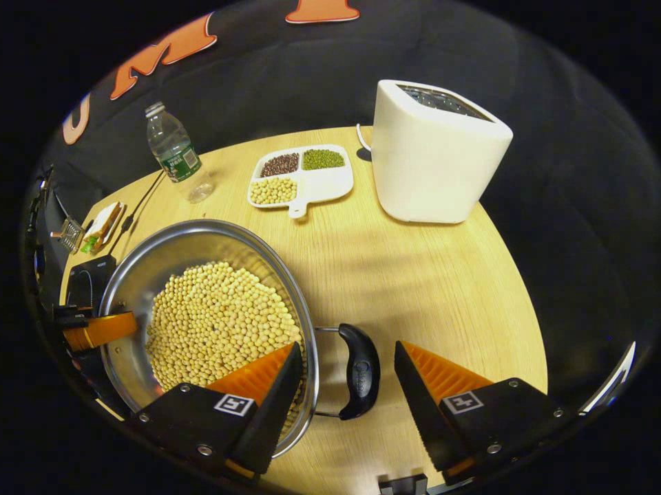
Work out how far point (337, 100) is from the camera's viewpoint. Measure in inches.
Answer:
16.3 inches
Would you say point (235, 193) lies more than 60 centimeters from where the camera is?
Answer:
nope
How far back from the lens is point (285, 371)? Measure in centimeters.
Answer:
10.6 centimeters
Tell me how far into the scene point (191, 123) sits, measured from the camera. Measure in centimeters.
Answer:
40.4 centimeters
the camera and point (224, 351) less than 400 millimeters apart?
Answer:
yep
